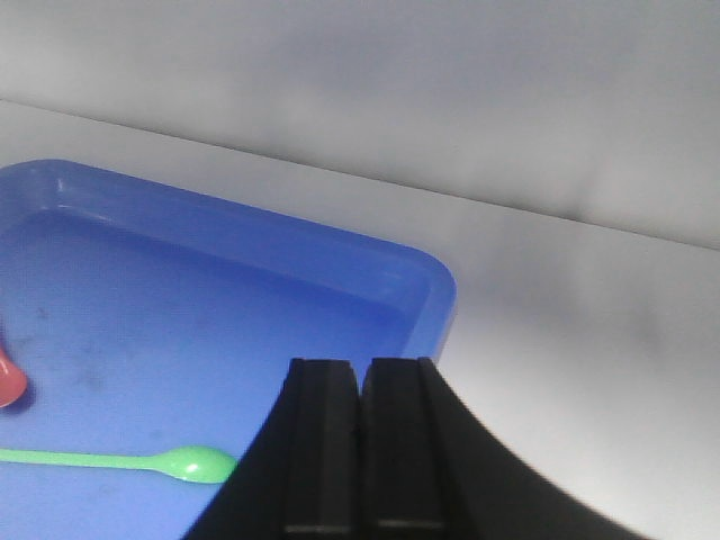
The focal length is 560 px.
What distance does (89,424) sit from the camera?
25.6cm

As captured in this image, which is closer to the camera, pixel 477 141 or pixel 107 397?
pixel 107 397

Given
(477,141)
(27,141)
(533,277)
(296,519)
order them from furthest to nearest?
1. (27,141)
2. (477,141)
3. (533,277)
4. (296,519)

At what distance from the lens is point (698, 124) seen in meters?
0.375

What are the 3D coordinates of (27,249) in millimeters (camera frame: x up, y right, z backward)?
(1, -216, -362)

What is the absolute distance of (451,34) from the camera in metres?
0.399

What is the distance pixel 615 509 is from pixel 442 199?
0.262 metres

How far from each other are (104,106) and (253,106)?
167mm

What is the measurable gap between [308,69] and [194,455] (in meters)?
0.318

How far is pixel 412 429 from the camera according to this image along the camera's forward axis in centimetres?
9.5

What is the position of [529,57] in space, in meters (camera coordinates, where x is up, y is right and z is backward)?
(0.135, 0.118, -0.389)

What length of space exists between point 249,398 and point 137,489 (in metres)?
0.062

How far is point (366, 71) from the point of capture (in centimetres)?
43.5

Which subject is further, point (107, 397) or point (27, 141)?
point (27, 141)

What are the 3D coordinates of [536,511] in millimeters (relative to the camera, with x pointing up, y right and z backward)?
(-32, 21, -68)

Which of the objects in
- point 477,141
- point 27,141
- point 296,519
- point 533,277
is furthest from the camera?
point 27,141

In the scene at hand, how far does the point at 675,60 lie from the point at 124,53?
44.3 centimetres

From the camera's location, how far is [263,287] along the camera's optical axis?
0.341m

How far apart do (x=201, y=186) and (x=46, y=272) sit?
140mm

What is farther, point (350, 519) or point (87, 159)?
point (87, 159)

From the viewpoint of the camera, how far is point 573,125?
1.322 feet

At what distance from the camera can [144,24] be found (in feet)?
1.575

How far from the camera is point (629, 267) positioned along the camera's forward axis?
385mm
